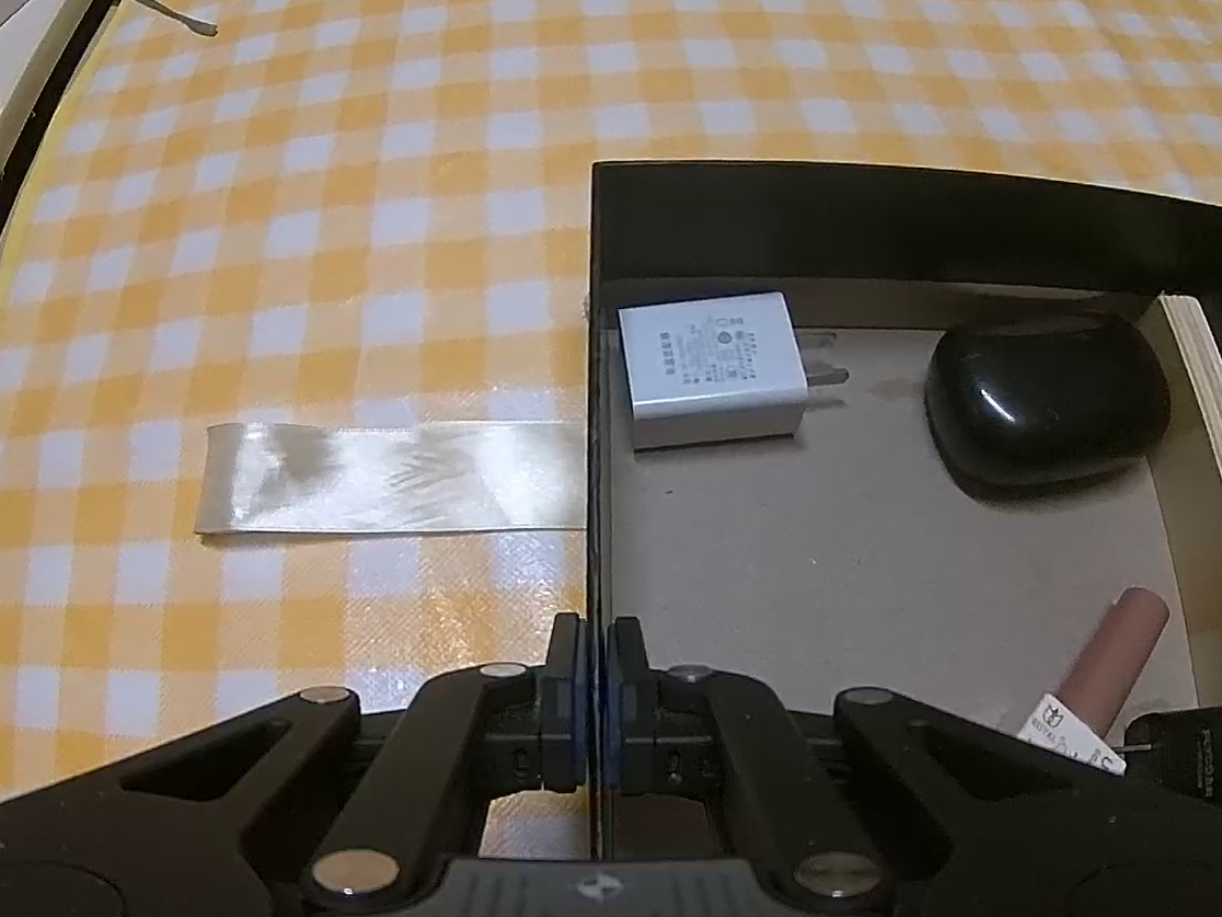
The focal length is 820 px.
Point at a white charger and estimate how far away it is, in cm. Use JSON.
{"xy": [717, 368], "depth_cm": 21.3}
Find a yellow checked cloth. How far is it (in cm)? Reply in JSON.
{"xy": [327, 209], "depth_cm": 27.4}
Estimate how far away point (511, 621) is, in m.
0.211
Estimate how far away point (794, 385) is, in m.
0.210
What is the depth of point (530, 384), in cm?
24.1
